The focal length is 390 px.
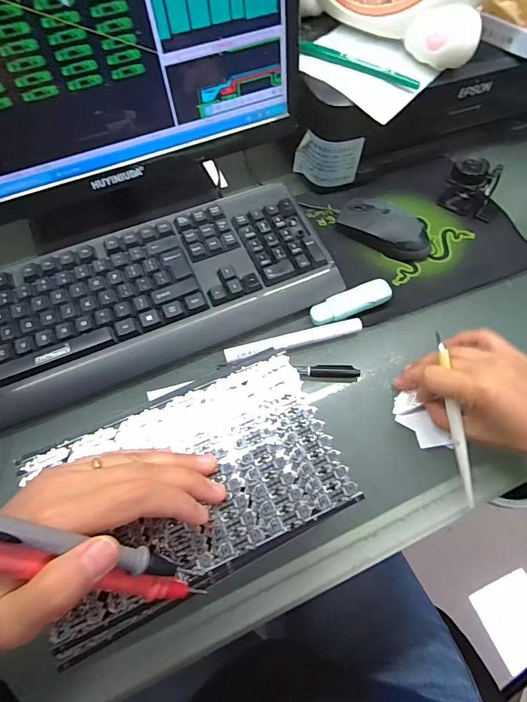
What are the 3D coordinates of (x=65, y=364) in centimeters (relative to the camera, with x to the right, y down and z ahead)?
(-18.6, 1.2, 36.9)

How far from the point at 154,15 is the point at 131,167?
13.3cm

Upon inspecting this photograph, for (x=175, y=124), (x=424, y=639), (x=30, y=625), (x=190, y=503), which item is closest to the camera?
(x=30, y=625)

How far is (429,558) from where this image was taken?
0.99 metres

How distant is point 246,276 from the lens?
0.41m

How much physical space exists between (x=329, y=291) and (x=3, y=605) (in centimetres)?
36.0

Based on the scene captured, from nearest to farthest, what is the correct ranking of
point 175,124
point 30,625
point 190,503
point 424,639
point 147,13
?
point 30,625, point 190,503, point 147,13, point 175,124, point 424,639

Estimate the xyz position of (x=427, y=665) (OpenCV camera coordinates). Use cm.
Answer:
(18.5, 35.6, 44.5)

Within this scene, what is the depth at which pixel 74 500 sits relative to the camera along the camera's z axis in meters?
0.19

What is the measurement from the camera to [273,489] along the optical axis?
0.25 metres

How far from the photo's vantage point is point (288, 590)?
315 mm

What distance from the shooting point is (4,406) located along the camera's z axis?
0.36m

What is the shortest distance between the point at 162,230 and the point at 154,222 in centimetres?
1.3

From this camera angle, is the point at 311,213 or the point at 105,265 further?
the point at 311,213

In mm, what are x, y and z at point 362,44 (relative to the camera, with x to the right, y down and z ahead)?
(112, -346, 444)

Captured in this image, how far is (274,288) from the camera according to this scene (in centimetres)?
41.8

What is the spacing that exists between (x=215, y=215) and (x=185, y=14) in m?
0.17

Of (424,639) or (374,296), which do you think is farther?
(424,639)

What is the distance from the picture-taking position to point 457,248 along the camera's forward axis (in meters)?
0.47

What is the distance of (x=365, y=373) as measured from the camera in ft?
1.31

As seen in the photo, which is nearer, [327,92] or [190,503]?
[190,503]

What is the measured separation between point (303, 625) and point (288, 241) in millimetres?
456

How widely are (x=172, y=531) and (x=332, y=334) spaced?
9.66 inches
